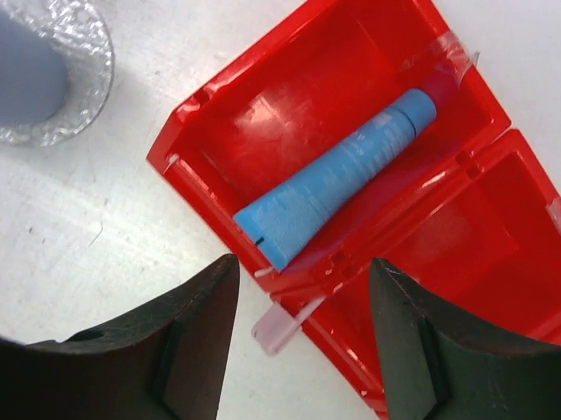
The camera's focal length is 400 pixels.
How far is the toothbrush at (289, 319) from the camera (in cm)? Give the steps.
Actual size ≈ 2.3 cm
Edges: (273, 305), (300, 329)
Apparent size = √((300 - 273)² + (329 - 305)²) = 36 px
Distance from the camera = focal length × actual size / apparent size = 400 × 2.3 / 36 = 25.6 cm
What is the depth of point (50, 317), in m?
0.290
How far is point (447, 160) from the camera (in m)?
0.216
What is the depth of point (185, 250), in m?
0.290
